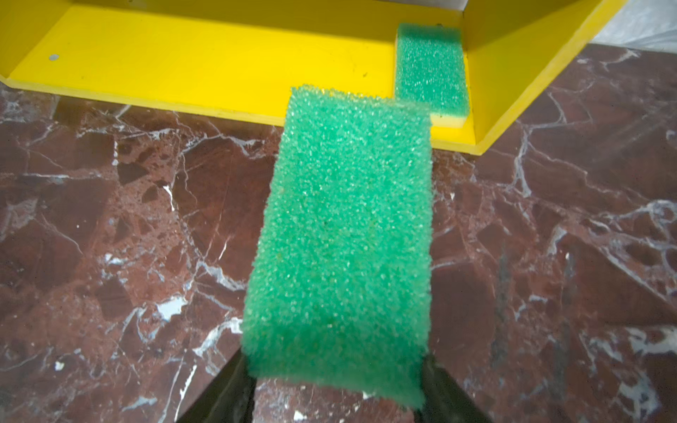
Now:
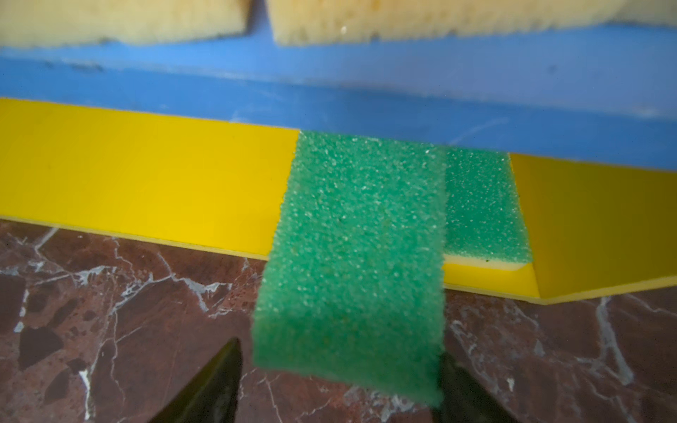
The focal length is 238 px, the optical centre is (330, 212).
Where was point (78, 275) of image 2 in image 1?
[152, 133]
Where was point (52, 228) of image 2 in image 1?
[126, 105]
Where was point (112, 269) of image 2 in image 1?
[176, 130]
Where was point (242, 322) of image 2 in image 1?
[273, 161]
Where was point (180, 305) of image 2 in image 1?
[228, 152]
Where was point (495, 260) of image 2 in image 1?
[446, 116]
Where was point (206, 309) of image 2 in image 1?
[247, 154]
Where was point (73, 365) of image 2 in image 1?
[158, 183]
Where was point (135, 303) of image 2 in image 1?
[196, 150]
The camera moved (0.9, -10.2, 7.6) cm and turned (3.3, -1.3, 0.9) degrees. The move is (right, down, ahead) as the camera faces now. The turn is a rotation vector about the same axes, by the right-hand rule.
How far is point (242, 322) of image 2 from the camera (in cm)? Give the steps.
Same point in image 1: (273, 161)
Lens distortion: small, but non-square pixels can throw off triangulation
Depth by eye ≈ 16.2 cm
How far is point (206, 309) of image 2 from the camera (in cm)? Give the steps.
Same point in image 1: (247, 154)
Lens distortion: small, but non-square pixels can throw off triangulation
Depth by eye ≈ 16.5 cm
